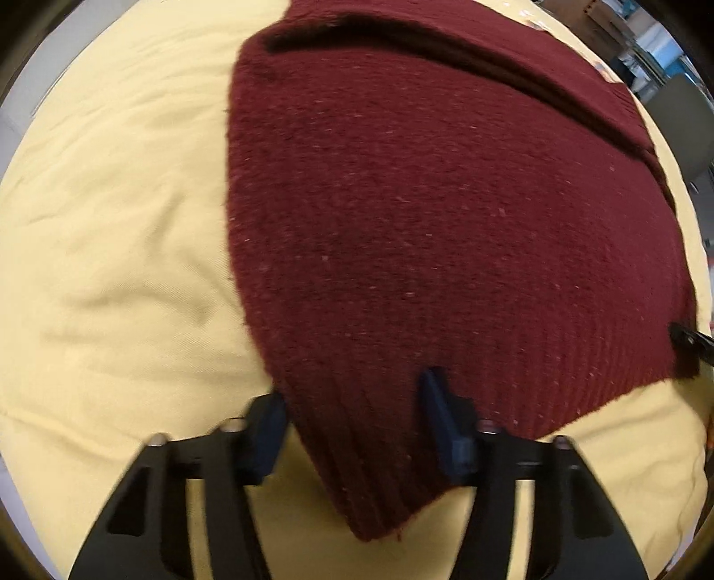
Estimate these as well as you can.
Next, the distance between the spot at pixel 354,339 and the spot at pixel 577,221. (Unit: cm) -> 18.1
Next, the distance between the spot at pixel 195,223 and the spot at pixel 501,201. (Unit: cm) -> 17.4
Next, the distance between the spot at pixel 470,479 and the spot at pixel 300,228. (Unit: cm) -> 11.5
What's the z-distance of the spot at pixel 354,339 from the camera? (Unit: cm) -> 11.2
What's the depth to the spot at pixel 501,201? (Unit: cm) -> 13.5
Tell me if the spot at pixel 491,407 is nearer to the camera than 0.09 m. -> no
